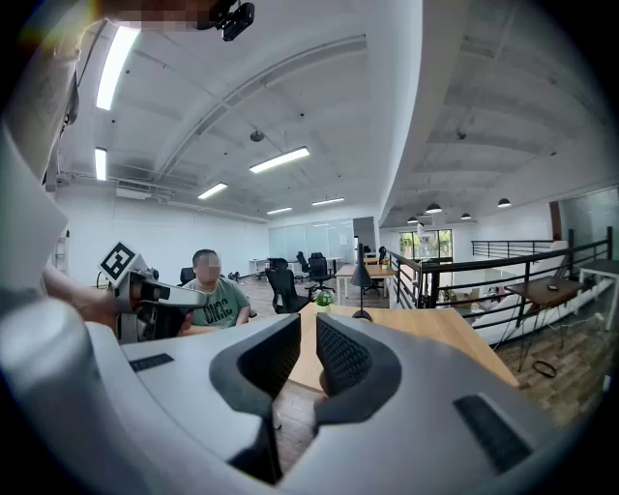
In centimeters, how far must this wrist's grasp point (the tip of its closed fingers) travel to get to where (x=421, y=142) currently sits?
162.1

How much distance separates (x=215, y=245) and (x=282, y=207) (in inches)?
126.84

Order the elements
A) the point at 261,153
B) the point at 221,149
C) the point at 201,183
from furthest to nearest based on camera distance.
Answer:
the point at 201,183 → the point at 261,153 → the point at 221,149

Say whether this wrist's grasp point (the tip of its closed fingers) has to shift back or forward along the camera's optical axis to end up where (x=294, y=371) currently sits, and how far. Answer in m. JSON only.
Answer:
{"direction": "forward", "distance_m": 0.385}

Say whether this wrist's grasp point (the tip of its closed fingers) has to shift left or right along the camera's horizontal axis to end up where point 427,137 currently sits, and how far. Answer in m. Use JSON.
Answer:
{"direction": "right", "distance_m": 0.997}

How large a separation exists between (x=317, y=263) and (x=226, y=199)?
4.169 meters

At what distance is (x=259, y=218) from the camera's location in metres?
6.227

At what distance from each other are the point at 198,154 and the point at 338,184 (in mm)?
4500

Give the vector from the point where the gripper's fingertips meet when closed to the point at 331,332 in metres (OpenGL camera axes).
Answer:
(0.021, -0.008, 0.016)

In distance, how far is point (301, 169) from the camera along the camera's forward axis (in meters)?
3.987

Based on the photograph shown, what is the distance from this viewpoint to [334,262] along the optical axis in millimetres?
5555

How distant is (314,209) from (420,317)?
571.4 centimetres

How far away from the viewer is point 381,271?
7.732ft

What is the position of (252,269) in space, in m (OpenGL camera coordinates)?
(-2.532, -1.105, -6.055)

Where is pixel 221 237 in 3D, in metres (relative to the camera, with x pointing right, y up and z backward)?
(-3.388, 0.255, -5.040)

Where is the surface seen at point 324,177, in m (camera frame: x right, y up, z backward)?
(0.458, 2.241, -4.617)

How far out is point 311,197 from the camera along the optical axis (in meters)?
5.860

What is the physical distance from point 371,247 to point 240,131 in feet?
18.395

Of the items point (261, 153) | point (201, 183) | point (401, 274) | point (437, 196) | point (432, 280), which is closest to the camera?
point (432, 280)

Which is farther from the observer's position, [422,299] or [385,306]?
[385,306]

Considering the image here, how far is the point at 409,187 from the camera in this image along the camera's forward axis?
4226 mm

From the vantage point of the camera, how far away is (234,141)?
8.274ft

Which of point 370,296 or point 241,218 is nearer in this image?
point 370,296

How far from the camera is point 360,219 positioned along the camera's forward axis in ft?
18.682

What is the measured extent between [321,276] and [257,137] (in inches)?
127.96

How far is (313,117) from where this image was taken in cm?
216.8

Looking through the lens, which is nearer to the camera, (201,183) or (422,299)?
(422,299)
